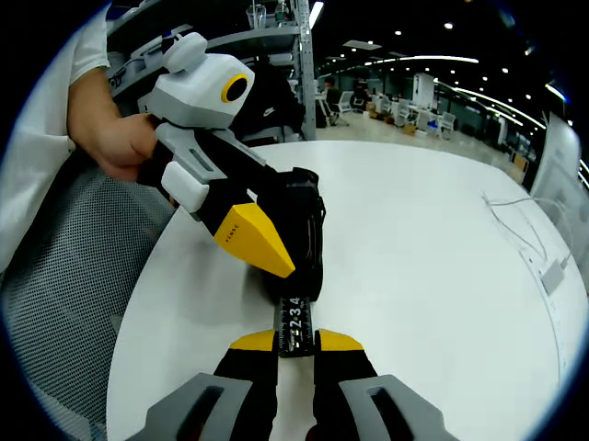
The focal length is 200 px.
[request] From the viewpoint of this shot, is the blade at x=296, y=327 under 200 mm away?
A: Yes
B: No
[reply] A
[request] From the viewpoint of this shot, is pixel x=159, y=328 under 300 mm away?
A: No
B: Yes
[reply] B
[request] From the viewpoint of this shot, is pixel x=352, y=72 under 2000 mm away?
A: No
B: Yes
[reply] A
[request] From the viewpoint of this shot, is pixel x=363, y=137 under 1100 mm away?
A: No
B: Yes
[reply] A
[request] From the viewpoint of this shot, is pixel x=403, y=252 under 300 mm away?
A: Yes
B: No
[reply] A
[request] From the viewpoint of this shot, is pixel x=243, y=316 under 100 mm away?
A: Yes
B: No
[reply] B
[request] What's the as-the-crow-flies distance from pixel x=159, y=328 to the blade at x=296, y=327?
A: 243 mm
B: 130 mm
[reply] B
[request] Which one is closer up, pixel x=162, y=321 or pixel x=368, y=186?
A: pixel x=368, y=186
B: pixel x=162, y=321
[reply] B
